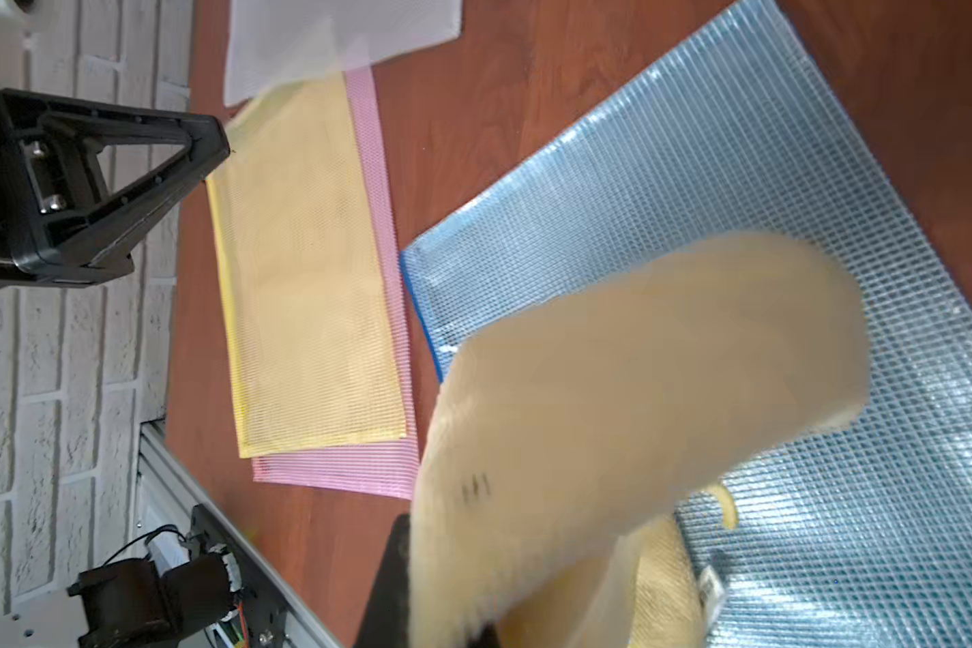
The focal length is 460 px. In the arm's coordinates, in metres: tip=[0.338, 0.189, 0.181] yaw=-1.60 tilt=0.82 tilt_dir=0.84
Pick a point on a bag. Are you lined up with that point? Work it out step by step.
Bag: pixel (863, 235)
Spot straight below the gripper: (461, 548)
Error right in the picture ≈ 0.072 m
Error up in the picture ≈ 0.072 m
Picture right, in the arm's axes = (cos(yaw), sin(yaw)) = (cos(-1.60), sin(-1.60)) = (-0.029, -1.000)
Picture up, in the arm's axes = (-sin(yaw), cos(yaw)) = (1.000, -0.029)
Move = error right × picture right + error up × picture up = 0.072 × (-0.029, -1.000) + 0.072 × (1.000, -0.029) = (0.070, -0.074) m
Goal = tip + move = (0.338, 0.189) + (0.070, -0.074) = (0.408, 0.115) m
Length of the move = √(0.070² + (-0.074)²) = 0.102 m
Lined up (within 0.02 m)? 0.102 ≥ 0.02, so no
